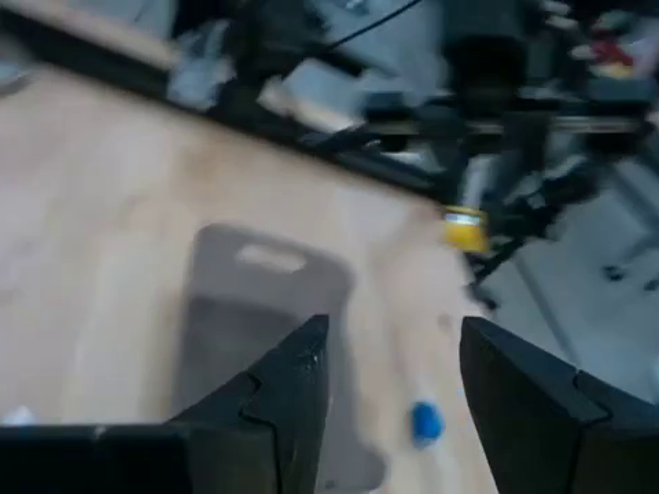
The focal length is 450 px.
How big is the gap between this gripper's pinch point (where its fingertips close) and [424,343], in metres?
0.414

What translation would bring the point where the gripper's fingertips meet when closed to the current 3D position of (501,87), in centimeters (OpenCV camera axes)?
(9.3, -12.1, 16.6)

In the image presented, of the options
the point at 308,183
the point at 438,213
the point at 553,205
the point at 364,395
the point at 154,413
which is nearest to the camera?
the point at 154,413

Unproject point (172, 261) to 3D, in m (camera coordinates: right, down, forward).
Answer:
(-0.143, 0.013, 0.413)

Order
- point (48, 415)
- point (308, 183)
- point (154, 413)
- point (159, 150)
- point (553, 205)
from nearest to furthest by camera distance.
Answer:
point (48, 415) < point (154, 413) < point (159, 150) < point (308, 183) < point (553, 205)

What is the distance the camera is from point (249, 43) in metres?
0.544

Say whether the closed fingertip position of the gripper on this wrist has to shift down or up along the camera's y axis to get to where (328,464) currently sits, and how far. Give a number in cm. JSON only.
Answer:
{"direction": "down", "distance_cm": 15.2}

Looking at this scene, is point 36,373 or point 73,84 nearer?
point 36,373

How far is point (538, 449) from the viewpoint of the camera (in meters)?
0.068

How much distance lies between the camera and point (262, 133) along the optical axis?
61.8 centimetres

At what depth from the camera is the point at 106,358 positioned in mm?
327

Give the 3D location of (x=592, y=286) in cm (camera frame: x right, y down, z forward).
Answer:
(178.5, 26.5, 291.8)

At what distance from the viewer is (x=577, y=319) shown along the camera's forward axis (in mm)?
2498

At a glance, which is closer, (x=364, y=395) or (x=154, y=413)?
(x=154, y=413)

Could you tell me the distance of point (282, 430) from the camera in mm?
62

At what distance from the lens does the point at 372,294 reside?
51.7 centimetres

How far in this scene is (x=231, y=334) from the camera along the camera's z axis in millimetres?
390

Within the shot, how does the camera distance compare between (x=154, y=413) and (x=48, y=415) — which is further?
(x=154, y=413)

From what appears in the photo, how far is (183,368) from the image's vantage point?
34.9 centimetres

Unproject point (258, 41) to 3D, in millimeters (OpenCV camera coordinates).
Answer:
(-83, -244, 533)

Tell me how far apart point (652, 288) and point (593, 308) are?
1.008m

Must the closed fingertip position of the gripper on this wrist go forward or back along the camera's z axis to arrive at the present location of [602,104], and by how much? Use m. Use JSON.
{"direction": "forward", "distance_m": 0.141}

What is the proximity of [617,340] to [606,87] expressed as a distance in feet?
9.351

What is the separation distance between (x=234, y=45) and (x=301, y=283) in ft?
1.100

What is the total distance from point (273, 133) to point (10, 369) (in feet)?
1.390

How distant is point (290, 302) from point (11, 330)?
21.2 centimetres

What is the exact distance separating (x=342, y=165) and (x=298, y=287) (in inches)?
12.39
